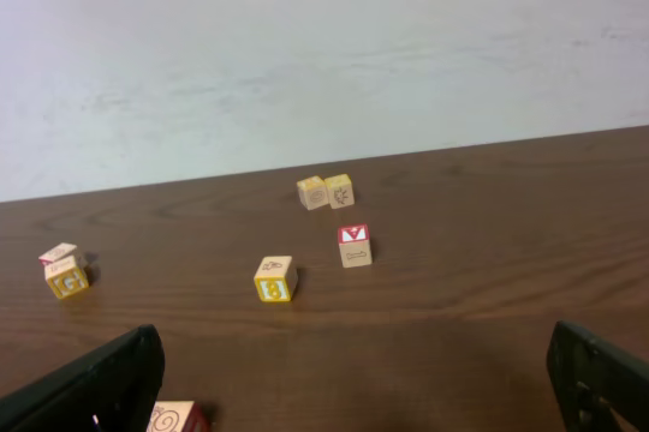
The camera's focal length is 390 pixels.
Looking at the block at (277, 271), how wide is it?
39 millimetres
